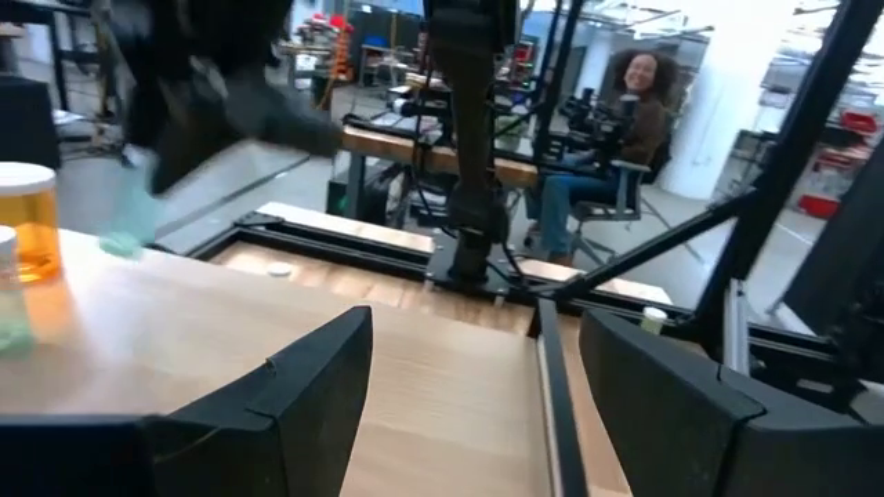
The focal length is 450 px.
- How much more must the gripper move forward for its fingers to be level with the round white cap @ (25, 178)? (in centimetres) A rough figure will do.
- 16 centimetres
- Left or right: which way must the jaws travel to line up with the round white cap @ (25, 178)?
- left
